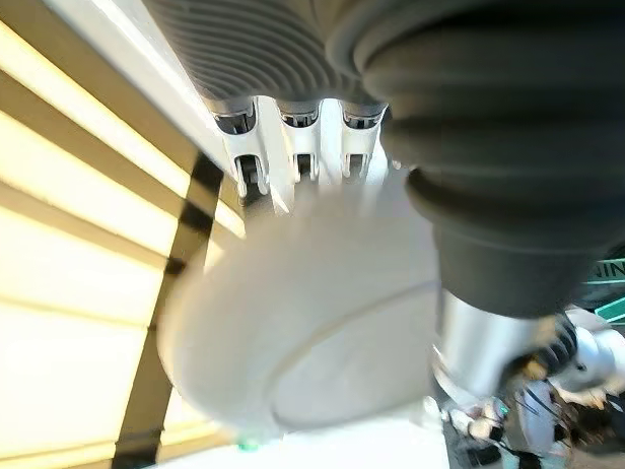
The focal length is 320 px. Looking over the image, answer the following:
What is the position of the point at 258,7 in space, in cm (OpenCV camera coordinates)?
(-1.0, -4.3, 6.3)

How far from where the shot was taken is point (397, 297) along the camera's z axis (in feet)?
0.424

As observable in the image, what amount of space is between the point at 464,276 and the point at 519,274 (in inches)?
0.48

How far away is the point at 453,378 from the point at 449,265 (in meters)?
0.049

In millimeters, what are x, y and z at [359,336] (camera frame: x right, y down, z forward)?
(22, 47, 140)

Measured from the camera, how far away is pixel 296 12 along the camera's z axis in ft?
0.211

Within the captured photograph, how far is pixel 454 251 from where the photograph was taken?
0.071 m

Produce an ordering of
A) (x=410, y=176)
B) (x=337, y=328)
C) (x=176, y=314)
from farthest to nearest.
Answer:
(x=337, y=328) > (x=176, y=314) > (x=410, y=176)

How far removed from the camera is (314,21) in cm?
6.5

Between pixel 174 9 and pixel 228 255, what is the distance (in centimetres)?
7.5

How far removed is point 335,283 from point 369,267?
15mm

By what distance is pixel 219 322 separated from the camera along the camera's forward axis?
4.42 inches

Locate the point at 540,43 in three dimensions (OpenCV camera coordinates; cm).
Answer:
(3.0, -2.5, 4.2)

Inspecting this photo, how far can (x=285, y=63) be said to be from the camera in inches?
3.12

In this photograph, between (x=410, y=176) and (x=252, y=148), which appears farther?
(x=252, y=148)

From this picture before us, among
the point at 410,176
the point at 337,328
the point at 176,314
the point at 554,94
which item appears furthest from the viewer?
the point at 337,328

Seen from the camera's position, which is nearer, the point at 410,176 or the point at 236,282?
the point at 410,176

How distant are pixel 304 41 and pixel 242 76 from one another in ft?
0.065

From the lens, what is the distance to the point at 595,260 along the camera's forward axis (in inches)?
2.33

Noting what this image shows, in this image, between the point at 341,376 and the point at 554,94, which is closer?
the point at 554,94

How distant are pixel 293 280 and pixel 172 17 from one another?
8.7 centimetres

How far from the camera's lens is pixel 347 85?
0.088 meters

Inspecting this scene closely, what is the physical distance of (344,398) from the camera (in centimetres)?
16.2
